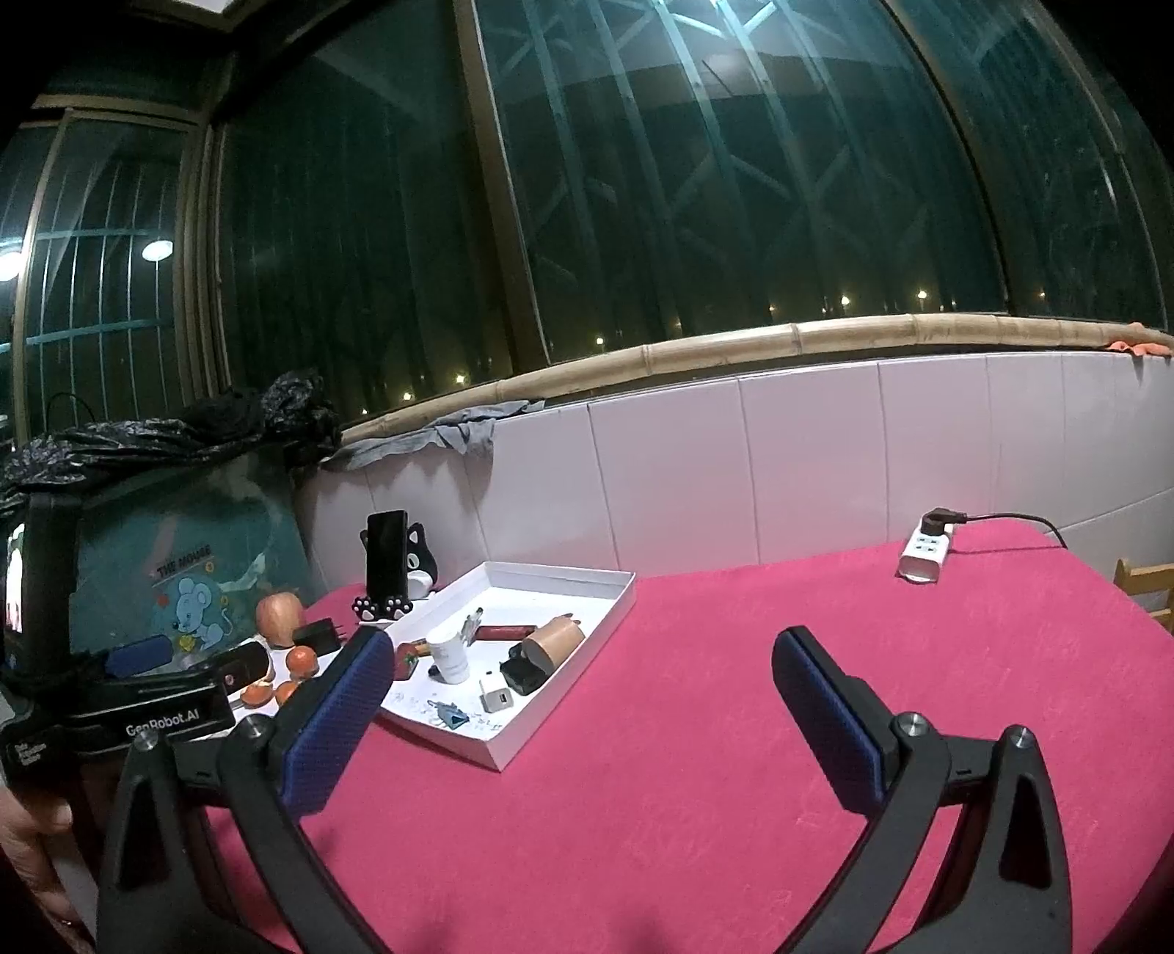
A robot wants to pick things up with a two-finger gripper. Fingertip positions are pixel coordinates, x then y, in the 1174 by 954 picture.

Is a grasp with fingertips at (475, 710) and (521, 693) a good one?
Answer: Yes

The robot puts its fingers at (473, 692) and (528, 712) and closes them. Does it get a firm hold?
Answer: Yes

